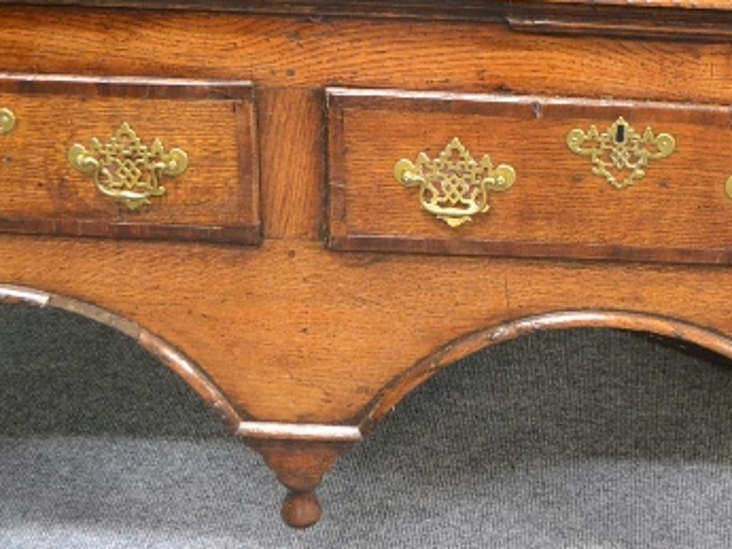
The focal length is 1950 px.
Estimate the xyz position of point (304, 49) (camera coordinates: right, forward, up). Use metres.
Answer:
(-0.06, 2.06, 0.24)

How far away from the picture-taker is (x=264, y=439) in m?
2.27

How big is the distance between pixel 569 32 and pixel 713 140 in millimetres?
191

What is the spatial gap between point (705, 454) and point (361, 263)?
805 millimetres

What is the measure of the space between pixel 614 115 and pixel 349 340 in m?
0.41

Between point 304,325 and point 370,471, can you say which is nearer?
point 304,325

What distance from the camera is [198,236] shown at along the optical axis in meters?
2.16

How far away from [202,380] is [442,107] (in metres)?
0.44

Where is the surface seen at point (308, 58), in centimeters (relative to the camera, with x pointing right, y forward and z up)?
(-6, 206, 23)

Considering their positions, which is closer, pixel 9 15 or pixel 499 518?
pixel 9 15

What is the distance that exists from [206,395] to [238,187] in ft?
0.86

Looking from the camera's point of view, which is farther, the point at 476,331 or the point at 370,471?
the point at 370,471

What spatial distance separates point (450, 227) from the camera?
2.10 m

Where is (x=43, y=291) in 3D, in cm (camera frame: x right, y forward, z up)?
(-36, 222, -2)

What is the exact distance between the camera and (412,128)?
6.77ft

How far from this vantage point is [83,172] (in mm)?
2138

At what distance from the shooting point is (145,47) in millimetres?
2080

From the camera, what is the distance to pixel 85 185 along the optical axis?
2146 mm

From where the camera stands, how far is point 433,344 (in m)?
2.19

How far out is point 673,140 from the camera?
6.64 ft

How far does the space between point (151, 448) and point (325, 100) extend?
86 centimetres
